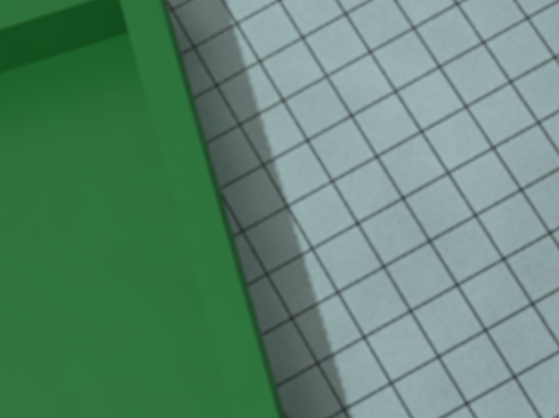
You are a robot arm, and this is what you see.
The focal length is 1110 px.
> Taking 300 millimetres as the threshold, is the point at column 36, row 339 beyond it from the camera?
1) Yes
2) No
2
> The point at column 224, row 161: more than 92 millimetres from the lens or not?
1) Yes
2) No
1
> Tell me the distance from the viewpoint to the point at column 334, row 145.
1) 327 millimetres
2) 203 millimetres
3) 526 millimetres
2
> So how far away from us is the point at column 435, row 322 in this picture?
1) 191 millimetres
2) 550 millimetres
3) 387 millimetres
4) 272 millimetres
1
